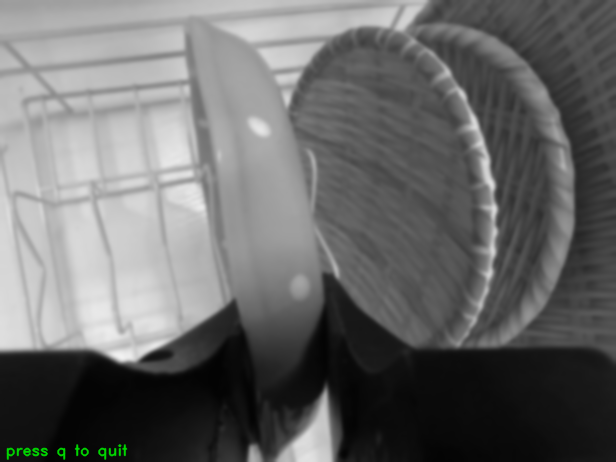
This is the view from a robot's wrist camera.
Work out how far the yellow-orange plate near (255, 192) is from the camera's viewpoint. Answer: 100 millimeters
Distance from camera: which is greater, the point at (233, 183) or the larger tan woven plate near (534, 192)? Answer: the larger tan woven plate near (534, 192)
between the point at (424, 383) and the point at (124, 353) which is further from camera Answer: the point at (124, 353)
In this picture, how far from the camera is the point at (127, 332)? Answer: 276 millimeters
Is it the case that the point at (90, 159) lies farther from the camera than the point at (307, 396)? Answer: yes
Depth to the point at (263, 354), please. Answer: 99 millimeters
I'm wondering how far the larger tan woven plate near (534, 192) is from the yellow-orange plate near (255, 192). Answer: 120 millimeters
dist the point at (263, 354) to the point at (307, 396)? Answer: 21 millimeters
